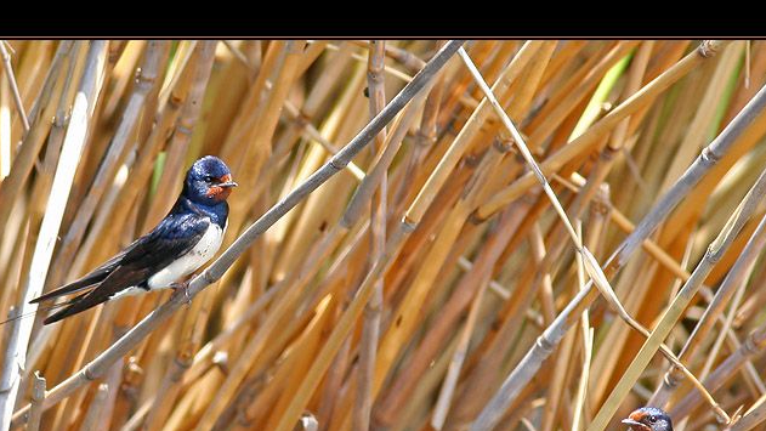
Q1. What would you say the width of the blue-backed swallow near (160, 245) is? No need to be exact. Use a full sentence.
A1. The physical width of the blue-backed swallow near (160, 245) comes out to 4 cm.

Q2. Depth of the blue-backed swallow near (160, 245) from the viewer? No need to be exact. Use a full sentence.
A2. Looking through the camera, the blue-backed swallow near (160, 245) is about 104 cm away.

